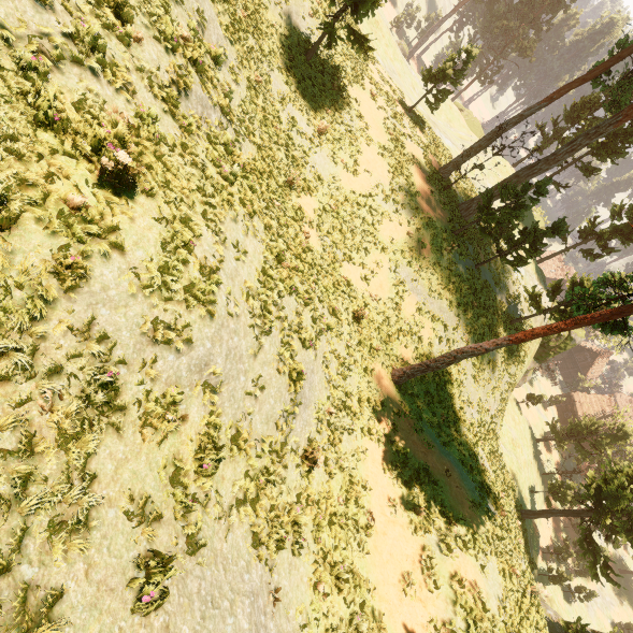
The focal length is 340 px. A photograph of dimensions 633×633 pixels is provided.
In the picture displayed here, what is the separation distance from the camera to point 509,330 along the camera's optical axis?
30826 millimetres

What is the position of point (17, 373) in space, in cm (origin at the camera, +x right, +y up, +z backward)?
(-358, -69, -408)

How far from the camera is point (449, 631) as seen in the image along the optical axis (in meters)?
10.7

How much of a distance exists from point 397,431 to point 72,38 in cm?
1691

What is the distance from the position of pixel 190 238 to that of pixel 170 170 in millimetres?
1701

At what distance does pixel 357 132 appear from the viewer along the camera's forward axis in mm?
22871

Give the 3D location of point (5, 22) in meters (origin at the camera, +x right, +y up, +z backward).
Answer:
(-4.81, 4.56, -5.44)

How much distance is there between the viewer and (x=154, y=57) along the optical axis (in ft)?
28.8

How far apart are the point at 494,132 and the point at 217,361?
28127 millimetres

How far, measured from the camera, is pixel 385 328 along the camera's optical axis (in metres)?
19.2

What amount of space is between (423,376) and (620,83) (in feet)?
82.2

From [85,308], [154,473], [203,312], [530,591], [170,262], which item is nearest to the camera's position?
[85,308]

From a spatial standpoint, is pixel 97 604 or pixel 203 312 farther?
pixel 203 312

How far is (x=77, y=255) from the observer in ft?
16.7

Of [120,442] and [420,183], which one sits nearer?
[120,442]

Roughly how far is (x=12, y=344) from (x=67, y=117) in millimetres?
3970

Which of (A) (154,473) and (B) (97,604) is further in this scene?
(A) (154,473)

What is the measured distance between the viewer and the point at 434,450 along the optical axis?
17.1 meters

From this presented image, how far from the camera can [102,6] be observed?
7.58m

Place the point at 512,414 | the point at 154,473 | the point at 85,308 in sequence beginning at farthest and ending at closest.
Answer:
1. the point at 512,414
2. the point at 154,473
3. the point at 85,308

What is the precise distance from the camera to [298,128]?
19.3m

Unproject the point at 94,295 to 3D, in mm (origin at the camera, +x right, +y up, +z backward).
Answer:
(-3380, 320, -5213)

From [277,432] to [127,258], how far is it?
608 cm
